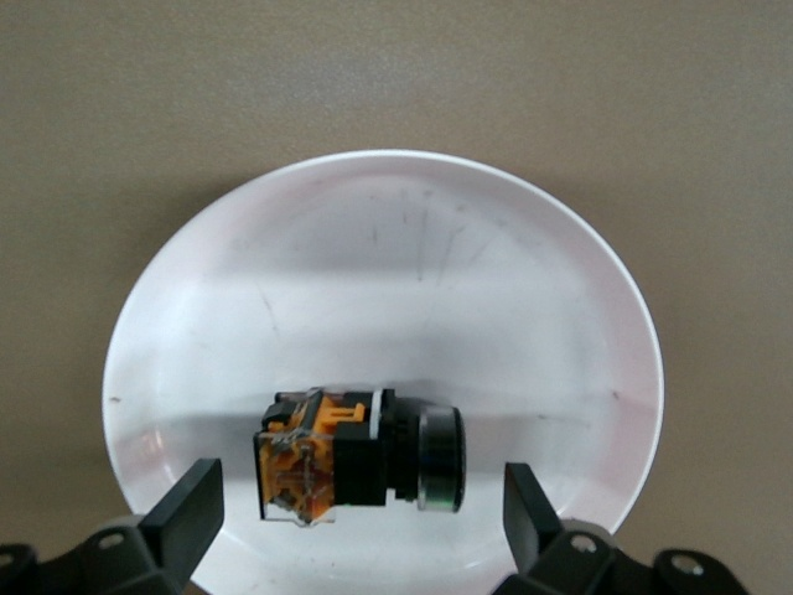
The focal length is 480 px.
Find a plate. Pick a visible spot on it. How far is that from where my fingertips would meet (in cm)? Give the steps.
Where the fingertips would meet: pixel (367, 474), depth ≈ 16.4 cm
Plate: pixel (428, 275), depth ≈ 16.1 cm
Forward = object depth - fingertip depth = 16.1 - 16.4 = -0.3 cm
Right of the fingertips ≈ 2.0 cm
Down from the fingertips ≈ -6.8 cm
Total distance = sqrt(forward^2 + right^2 + down^2) = sqrt((-0.3)^2 + 2.0^2 + (-6.8)^2) = 7.1 cm
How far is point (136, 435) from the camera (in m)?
0.163
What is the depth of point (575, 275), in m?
0.158
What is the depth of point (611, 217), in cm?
16.2
